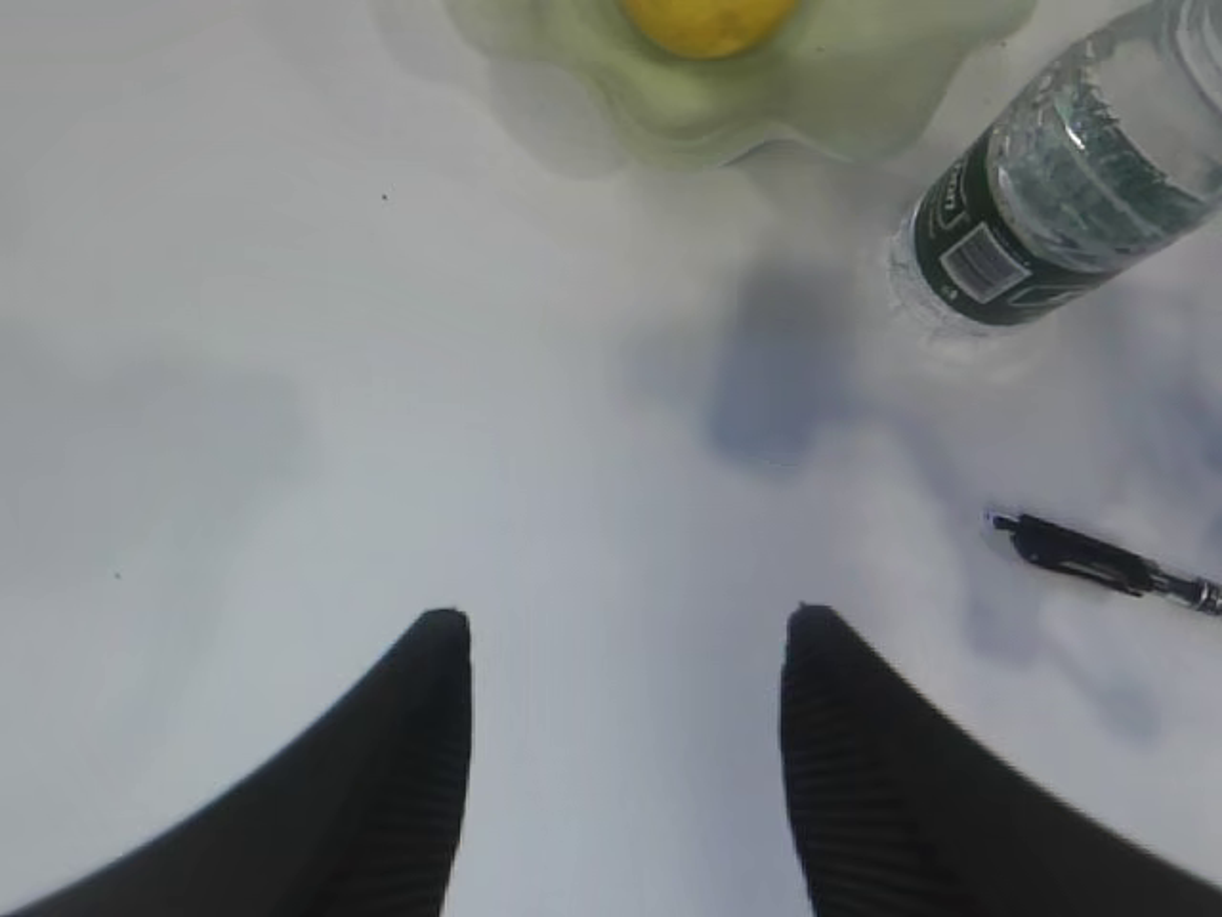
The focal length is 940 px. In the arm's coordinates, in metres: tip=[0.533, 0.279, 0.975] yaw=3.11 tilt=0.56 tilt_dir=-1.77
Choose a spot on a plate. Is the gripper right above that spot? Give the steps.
Plate: at (575, 106)
Going straight down, the gripper lands at: (556, 630)
Error right in the image ≈ 0.004 m
Error up in the image ≈ 0.195 m
Image right, in the arm's axes = (cos(yaw), sin(yaw)) = (cos(3.11), sin(3.11)) = (-1.000, 0.032)
Image up, in the arm's axes = (-sin(yaw), cos(yaw)) = (-0.032, -1.000)
Move = error right * image right + error up * image up = 0.004 * (-1.000, 0.032) + 0.195 * (-0.032, -1.000) = (-0.010, -0.195) m
New position = tip + move = (0.533, 0.279) + (-0.010, -0.195) = (0.523, 0.084) m
Distance to move = sqrt((-0.010)^2 + (-0.195)^2) = 0.195 m
Lined up (within 0.02 m)? 0.195 >= 0.02, so no
